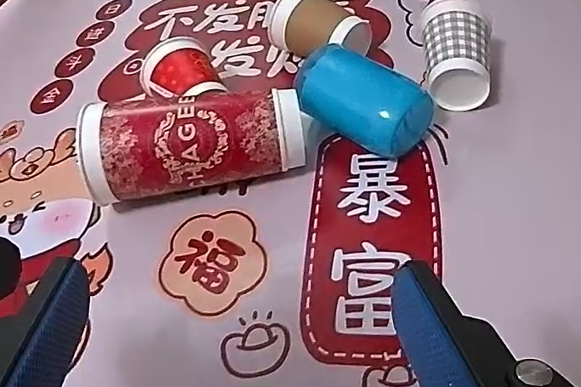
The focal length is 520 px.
To check whether a tray fits between them, you run a ruler from the blue cup located at (356, 97) toward the small red cup located at (176, 71). Which way in the picture does it point, right or left? Format: JSON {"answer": "left"}
Claim one: the blue cup located at (356, 97) sits left of the small red cup located at (176, 71). Claim two: the blue cup located at (356, 97) sits right of the small red cup located at (176, 71). Which claim is false, the second claim or the first claim? Format: JSON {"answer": "the first claim"}
